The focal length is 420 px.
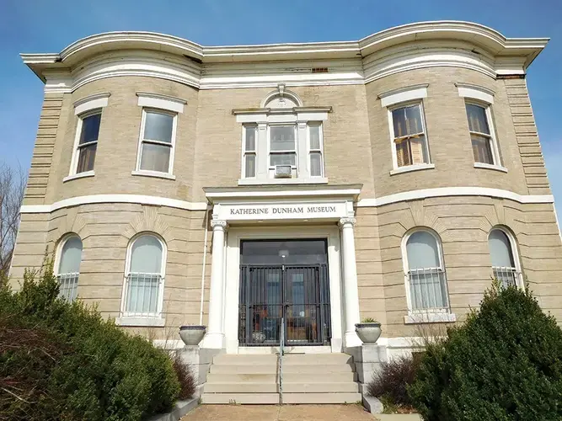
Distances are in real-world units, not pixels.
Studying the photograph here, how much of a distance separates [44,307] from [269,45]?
10.6m

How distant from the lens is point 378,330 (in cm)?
930

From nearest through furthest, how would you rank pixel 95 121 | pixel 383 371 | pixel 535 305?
pixel 535 305 < pixel 383 371 < pixel 95 121

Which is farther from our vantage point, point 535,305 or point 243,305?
point 243,305

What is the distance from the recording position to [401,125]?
12539mm

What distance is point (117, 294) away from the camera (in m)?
10.9

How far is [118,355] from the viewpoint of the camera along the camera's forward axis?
5.99 m

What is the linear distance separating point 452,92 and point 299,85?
4.63 metres

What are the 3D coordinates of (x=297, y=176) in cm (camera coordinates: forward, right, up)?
(1259, 51, 102)

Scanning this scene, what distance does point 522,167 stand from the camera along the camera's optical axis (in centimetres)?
1241

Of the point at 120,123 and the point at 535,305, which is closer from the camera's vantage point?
the point at 535,305

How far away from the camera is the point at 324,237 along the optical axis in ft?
40.0

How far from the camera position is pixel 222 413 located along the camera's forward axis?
7945mm

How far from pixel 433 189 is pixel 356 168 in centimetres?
228

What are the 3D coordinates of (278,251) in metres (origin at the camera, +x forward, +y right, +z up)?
(12.27, -0.07, -1.19)

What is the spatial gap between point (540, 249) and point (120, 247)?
37.5 ft

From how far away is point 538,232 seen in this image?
11.7 metres

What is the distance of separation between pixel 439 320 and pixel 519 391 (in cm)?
630

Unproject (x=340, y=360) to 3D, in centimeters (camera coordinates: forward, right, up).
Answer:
(996, 142, -357)

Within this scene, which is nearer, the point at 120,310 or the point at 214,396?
the point at 214,396

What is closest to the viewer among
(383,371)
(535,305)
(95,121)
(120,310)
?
(535,305)

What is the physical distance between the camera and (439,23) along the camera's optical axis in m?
12.4

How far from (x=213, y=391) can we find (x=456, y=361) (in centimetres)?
577
